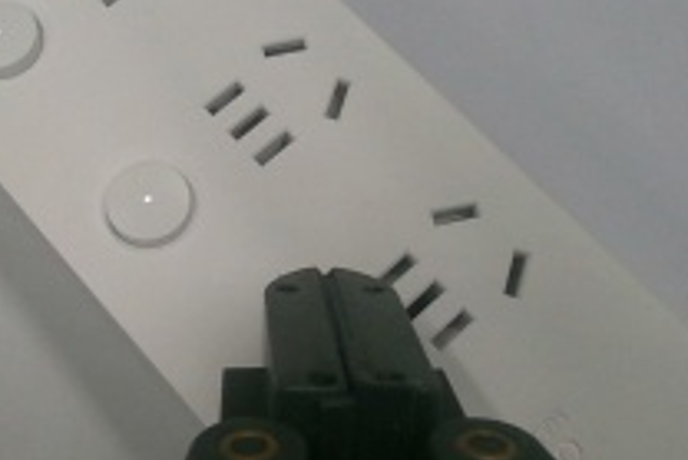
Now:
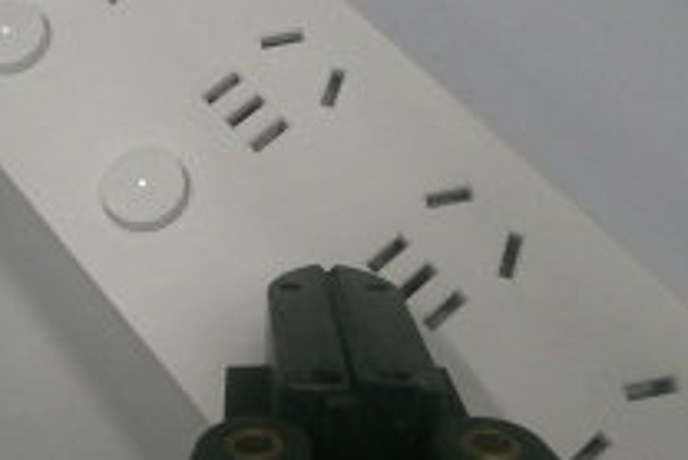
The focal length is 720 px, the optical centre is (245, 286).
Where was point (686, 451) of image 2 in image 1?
[481, 268]
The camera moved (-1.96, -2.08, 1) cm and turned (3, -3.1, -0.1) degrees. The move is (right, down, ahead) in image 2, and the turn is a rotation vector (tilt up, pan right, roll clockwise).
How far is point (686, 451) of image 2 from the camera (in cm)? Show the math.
Same point in image 1: (481, 268)
Lens distortion: small
Corrected for the turn = (481, 268) rotated by (-3, 3.1, 0.1) degrees = (525, 306)
Parallax in x = 525 - 686 = -161 px
Pixels from centre = 525 - 245 = 280 px
Depth = (focal length × move right - pixels from centre × move ahead) / parallax = (720 × (-1.96) - 280 × 1) / (-161) = (-1411.2 - 280) / (-161) = -1691.2 / (-161) = 10.5 cm
